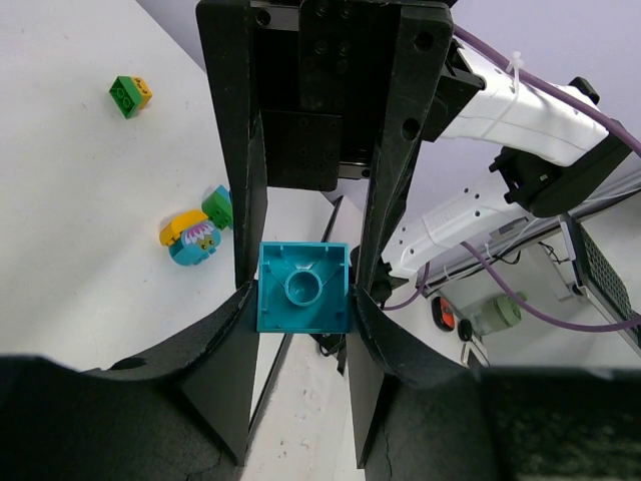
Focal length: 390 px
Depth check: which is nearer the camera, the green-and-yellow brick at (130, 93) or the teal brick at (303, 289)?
Of the green-and-yellow brick at (130, 93) and the teal brick at (303, 289), the shallower in depth is the teal brick.
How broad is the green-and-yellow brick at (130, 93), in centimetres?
The true width of the green-and-yellow brick at (130, 93) is 5.0 cm.
